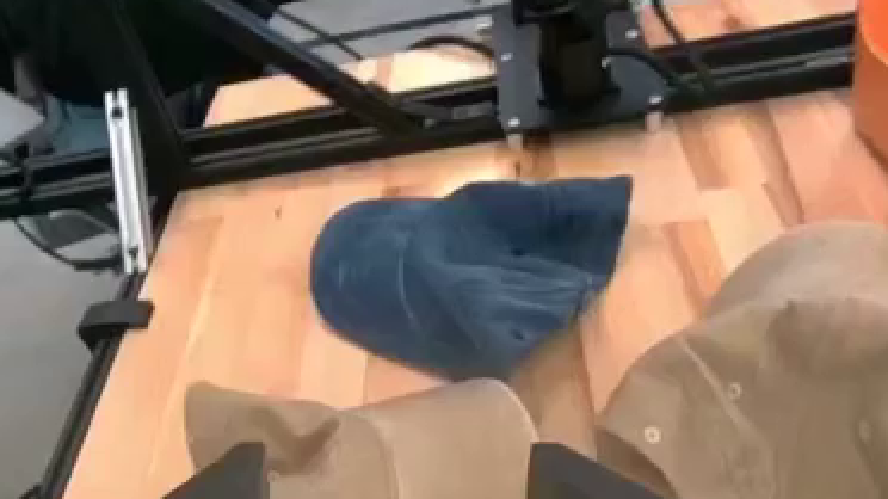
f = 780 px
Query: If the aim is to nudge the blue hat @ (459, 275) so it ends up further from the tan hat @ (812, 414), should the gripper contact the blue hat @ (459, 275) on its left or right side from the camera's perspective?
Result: Right.
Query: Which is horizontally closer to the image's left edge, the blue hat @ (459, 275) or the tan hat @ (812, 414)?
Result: The blue hat.
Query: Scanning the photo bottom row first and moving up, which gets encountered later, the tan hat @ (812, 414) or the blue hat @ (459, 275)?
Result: The blue hat.
